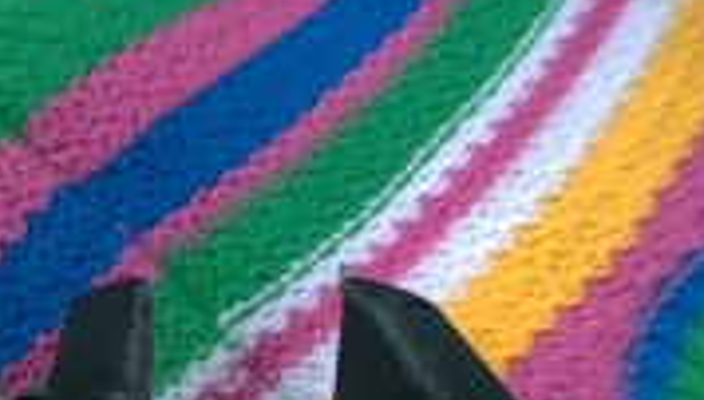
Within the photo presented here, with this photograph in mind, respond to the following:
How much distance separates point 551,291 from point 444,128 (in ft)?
0.11

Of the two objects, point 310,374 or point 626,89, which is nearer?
point 310,374

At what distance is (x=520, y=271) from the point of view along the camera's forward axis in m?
0.15

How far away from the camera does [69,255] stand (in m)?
0.13

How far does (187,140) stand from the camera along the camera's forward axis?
144mm

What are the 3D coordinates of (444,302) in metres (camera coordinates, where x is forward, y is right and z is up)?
(0.141, 0.014, -0.017)

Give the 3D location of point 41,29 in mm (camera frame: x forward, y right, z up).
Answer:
(146, -54, 30)

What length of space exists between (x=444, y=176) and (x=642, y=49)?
47 millimetres

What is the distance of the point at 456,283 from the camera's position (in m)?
0.14

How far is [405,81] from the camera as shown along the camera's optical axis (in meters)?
0.16

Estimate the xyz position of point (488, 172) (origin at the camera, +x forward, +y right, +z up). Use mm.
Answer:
(153, 22, 4)

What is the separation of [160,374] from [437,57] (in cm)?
7.7

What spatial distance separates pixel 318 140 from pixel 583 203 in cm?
4.5

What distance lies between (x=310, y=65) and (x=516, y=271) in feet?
0.16

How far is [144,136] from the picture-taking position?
142mm

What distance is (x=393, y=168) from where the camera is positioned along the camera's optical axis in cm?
15.1

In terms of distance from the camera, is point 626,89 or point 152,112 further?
point 626,89

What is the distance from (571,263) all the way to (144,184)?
0.07m

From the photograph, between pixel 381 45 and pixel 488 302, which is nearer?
pixel 488 302

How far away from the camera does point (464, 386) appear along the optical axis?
7.9 cm

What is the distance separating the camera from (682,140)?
0.531 feet
